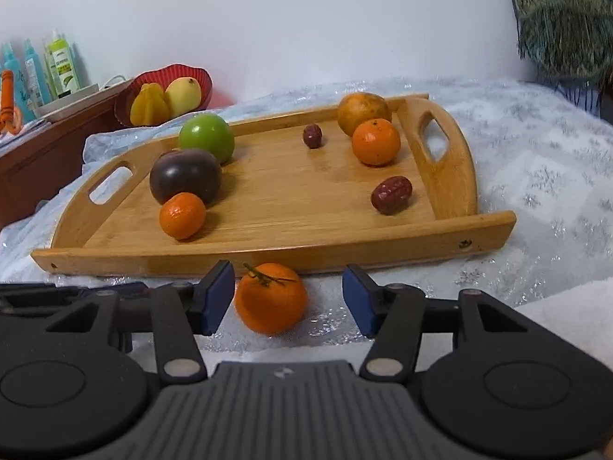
If the fingers spread to 2 centimeters, is the orange at 270,297 too wide for them?
=> yep
Is the wooden tray at 289,251 sitting left or right of the white snowflake cloth at 568,176 in the photo?
=> left
In the wrist camera image, does the orange at 270,297 need to be moved right or left to be at the wooden cabinet at 9,167?
=> left
